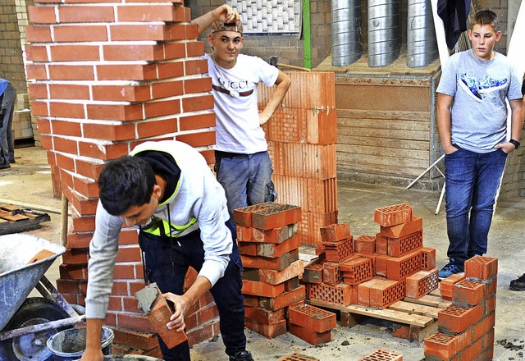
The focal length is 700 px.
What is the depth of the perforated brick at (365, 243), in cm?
494.1
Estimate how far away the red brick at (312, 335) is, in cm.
439.1
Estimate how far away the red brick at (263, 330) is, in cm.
453.9
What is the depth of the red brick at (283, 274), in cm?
447.3
